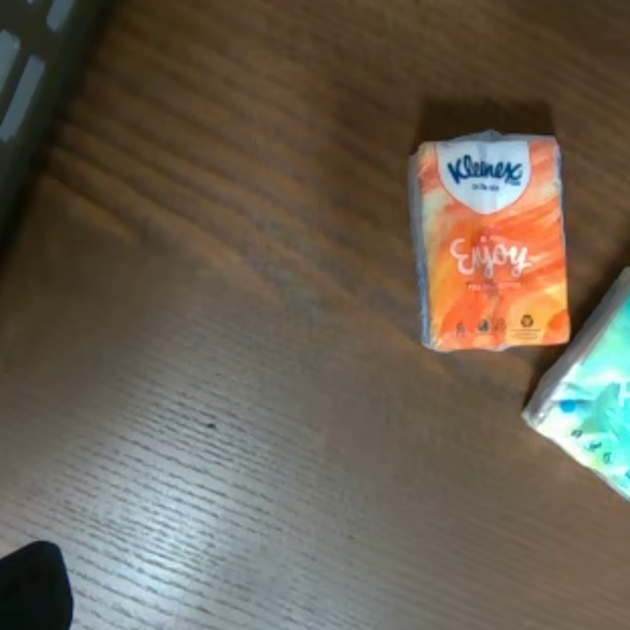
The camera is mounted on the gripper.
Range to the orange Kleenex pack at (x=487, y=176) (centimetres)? 23.0 cm
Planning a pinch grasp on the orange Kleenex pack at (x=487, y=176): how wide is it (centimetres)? 5.3 cm
